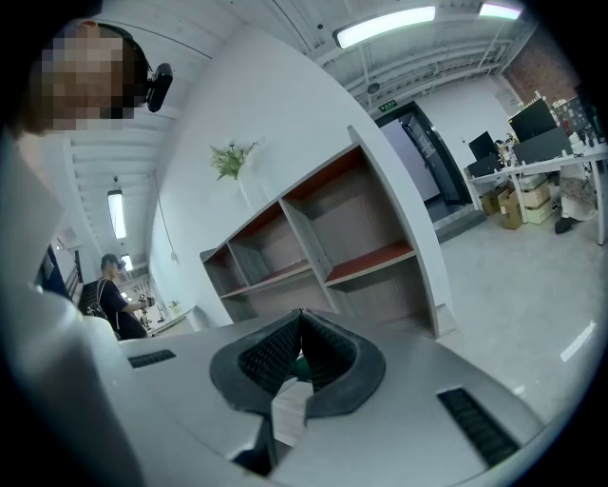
Prompt: Kindly provide the distance between the spot at pixel (343, 191) and the shelf at pixel (313, 237). A rough figure will do.
Response: The distance is about 171 mm.

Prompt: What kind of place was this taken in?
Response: An indoor office or workspace

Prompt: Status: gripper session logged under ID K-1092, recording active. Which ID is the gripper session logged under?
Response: The session is logged under ID K-1092.

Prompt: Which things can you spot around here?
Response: Gripper, shelving unit, plant, monitors, desk, boxes, ceiling lights, doorway, people

Prompt: Could you check which is nearer to the camera, the shelf at pixel (313, 237) or the spot at pixel (263, 296)?
Response: Going with the shelf at pixel (313, 237).

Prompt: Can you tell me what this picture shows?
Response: A fisheye view over a gripper with dark, ridged fingers shows a bright office with a shelving unit, a plant, desks with monitors and a couple of people.

